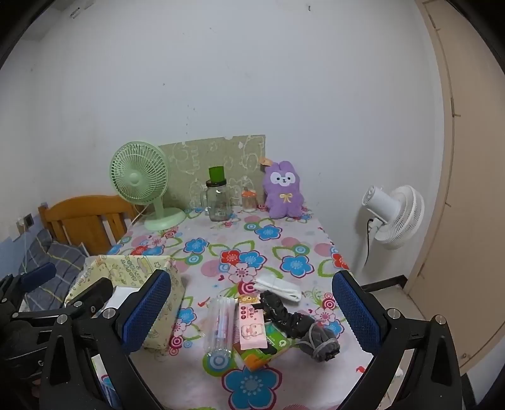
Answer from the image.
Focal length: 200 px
With x growing to the right, is centre_x minus the white floor fan's x greater than zero?
=> No
Sweeping your eyes left to right across the picture, which one do you see second, the white floor fan or the purple plush bunny?
=> The white floor fan
If the camera turned away from the wooden headboard at (88,214) by mistake, from which edge of the view would the wooden headboard at (88,214) leave, left or right?
=> Left
Is it false that the yellow fabric box at (125,271) sits left of the photo's centre?
=> No
